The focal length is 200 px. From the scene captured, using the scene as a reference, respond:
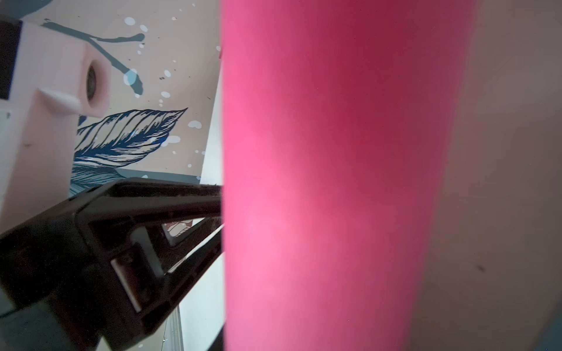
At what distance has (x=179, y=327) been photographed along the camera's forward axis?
0.078m

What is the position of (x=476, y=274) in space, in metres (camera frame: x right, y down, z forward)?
(0.061, 0.030, 0.062)

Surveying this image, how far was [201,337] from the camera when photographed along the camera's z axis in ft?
0.945

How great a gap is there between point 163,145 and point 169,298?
40.2 centimetres

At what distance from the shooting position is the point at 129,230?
0.089 meters

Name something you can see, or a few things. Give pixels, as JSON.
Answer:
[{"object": "curved paper", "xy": [334, 182]}]

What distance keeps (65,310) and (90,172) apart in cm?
41.8

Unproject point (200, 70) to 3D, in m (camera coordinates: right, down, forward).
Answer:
(-0.176, -0.207, 0.424)

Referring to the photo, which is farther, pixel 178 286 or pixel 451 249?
pixel 178 286

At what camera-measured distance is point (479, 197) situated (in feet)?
0.207

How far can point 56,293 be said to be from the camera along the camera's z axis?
0.075 metres

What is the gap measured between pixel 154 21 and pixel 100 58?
363 millimetres

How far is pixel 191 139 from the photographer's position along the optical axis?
452mm

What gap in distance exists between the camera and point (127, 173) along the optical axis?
409mm

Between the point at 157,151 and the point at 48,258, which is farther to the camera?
the point at 157,151

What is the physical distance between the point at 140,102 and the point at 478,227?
0.494 m

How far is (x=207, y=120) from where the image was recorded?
45.9 cm

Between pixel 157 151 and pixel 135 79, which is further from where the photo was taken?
pixel 157 151
